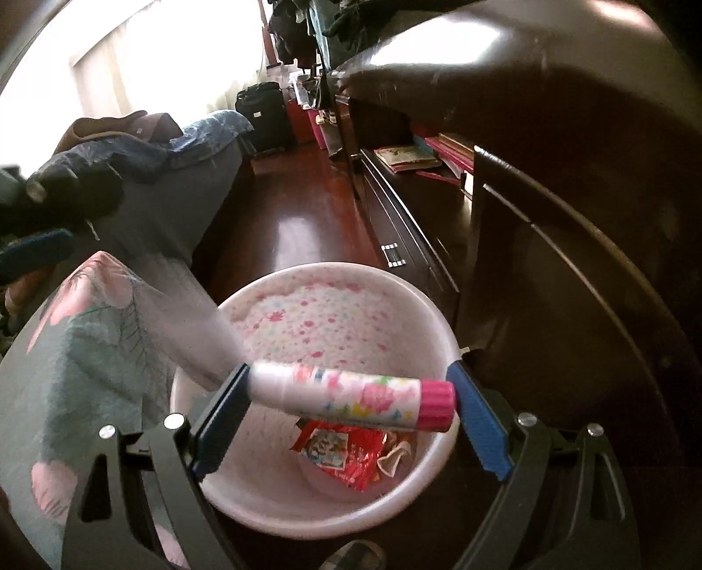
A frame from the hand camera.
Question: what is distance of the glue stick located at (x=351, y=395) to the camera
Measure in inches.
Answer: I'd estimate 3.8 in.

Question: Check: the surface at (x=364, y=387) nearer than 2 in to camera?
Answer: Nope.

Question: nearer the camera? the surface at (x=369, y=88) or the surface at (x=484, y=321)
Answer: I'd say the surface at (x=484, y=321).

